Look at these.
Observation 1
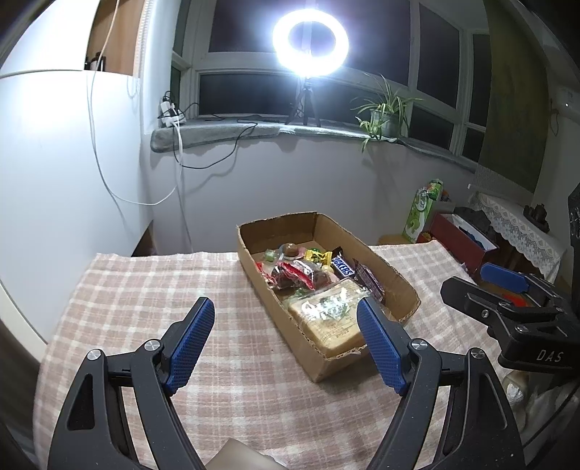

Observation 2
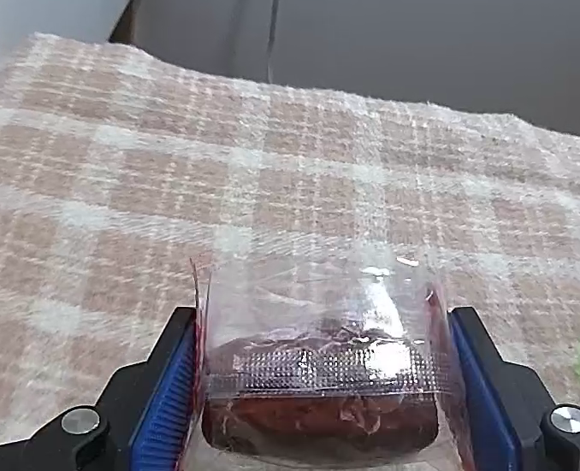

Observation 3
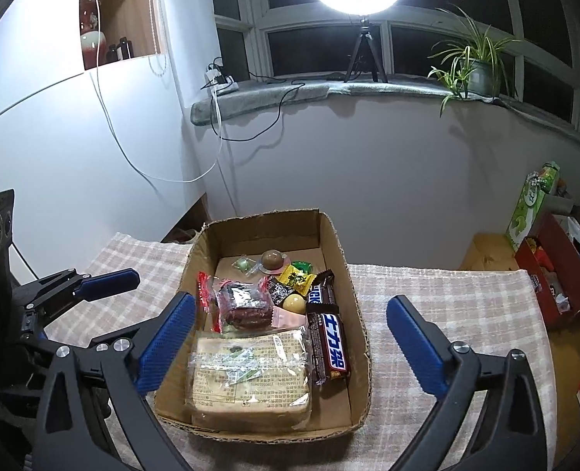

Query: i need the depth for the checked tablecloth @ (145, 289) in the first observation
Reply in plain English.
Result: That's 29.9 centimetres.
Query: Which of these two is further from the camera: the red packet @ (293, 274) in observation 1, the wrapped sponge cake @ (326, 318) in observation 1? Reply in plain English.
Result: The more distant is the red packet.
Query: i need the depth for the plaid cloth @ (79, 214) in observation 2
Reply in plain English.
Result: About 16.7 centimetres from the camera.
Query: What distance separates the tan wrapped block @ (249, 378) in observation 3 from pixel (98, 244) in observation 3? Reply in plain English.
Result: 49.0 centimetres or so.
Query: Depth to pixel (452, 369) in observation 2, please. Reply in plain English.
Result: Somewhere near 10.2 centimetres.
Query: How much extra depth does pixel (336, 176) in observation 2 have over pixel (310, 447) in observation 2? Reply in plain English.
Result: 10.1 centimetres more distance.
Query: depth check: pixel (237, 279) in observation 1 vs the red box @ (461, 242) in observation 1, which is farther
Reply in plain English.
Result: I think the red box @ (461, 242) in observation 1.
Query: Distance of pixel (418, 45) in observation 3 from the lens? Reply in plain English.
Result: Roughly 82.8 centimetres.
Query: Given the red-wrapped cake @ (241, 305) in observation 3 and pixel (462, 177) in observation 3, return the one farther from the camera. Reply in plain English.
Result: I think pixel (462, 177) in observation 3.
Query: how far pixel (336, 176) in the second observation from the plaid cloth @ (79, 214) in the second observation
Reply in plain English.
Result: About 9.7 centimetres.
